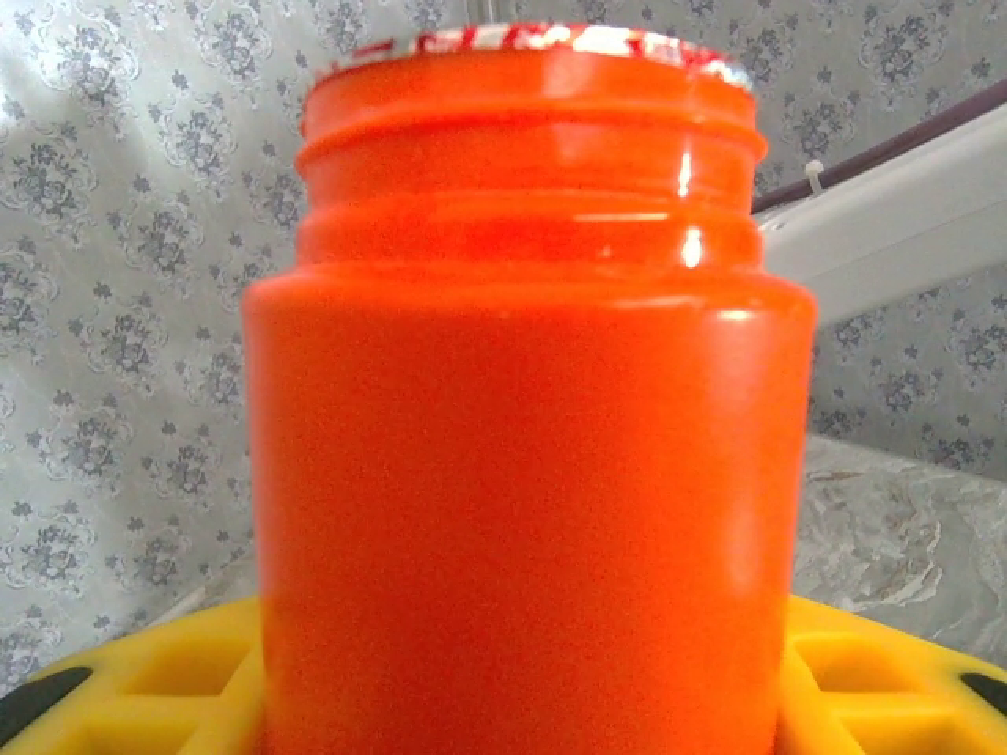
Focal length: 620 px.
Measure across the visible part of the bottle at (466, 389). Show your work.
Physical size ~ 5.1 cm
Edge pixels: (247, 389), (807, 389)
Size in pixels = 807 - 247 = 560 px
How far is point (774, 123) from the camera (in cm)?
59.7
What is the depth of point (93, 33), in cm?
43.7
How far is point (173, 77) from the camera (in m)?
0.483
